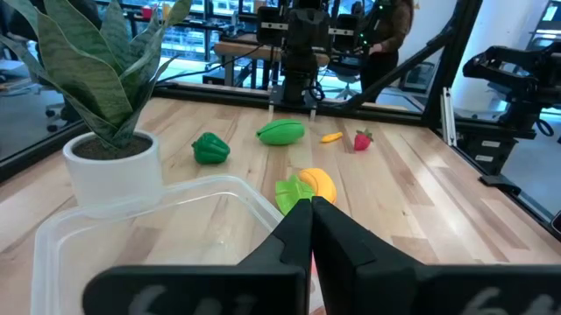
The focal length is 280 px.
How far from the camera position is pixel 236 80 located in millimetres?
2699

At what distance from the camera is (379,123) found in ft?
2.407

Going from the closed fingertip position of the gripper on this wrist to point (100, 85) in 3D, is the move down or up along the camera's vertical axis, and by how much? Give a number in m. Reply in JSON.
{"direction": "up", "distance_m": 0.085}

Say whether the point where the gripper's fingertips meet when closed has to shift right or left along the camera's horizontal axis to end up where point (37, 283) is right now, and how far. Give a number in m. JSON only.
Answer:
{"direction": "left", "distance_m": 0.156}

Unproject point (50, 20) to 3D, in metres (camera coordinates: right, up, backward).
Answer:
(-0.152, 0.091, -0.184)

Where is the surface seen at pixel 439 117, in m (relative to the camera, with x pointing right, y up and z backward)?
(0.397, 0.109, -0.717)

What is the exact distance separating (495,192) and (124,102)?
55.7cm

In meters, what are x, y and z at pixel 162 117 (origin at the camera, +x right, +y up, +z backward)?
(-0.261, 0.093, -0.612)

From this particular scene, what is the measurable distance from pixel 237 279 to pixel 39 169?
486mm

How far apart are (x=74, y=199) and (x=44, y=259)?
0.611 ft

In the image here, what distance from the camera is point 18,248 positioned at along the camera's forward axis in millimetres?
269

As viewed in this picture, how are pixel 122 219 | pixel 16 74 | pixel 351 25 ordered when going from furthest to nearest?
pixel 16 74 → pixel 351 25 → pixel 122 219

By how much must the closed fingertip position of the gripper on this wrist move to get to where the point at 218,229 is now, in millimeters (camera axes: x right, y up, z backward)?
(-83, -60, -212)

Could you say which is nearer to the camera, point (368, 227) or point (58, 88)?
point (58, 88)

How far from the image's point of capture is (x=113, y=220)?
239mm

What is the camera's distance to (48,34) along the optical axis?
0.623 feet

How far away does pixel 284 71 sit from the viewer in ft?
2.272

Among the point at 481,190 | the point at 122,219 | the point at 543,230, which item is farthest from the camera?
the point at 481,190

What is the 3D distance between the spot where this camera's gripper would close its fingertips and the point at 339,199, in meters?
0.303

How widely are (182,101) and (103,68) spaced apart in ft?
1.693

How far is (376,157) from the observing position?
1.789 ft

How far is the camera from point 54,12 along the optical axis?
23.0 cm

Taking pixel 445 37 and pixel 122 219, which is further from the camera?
pixel 445 37

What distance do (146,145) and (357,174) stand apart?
1.051 ft

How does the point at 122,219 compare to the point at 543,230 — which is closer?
the point at 122,219

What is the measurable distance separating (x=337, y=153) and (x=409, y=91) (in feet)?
18.092

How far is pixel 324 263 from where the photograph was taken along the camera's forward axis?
8.4 centimetres
